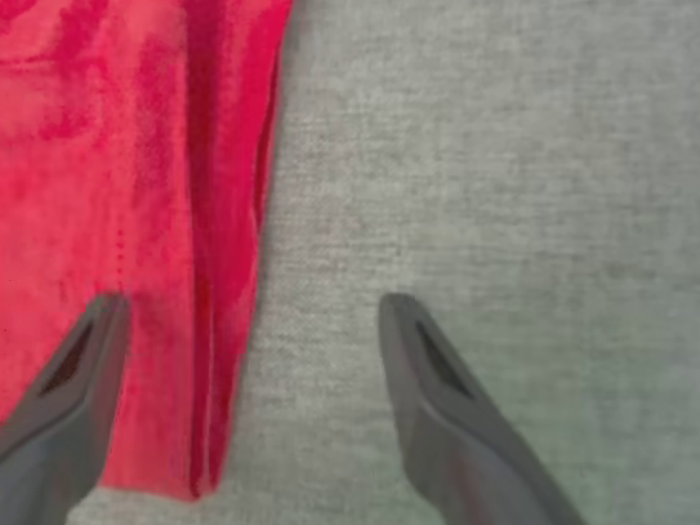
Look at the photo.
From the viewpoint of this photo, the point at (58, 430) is 0.073 metres away.
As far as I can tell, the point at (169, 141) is 0.120 metres from the camera.
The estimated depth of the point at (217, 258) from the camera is 0.121 metres.
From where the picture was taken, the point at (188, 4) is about 0.125 metres away.
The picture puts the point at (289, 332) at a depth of 0.121 metres.
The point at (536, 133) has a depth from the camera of 0.122 metres.
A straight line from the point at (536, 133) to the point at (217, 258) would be 0.063 metres long.
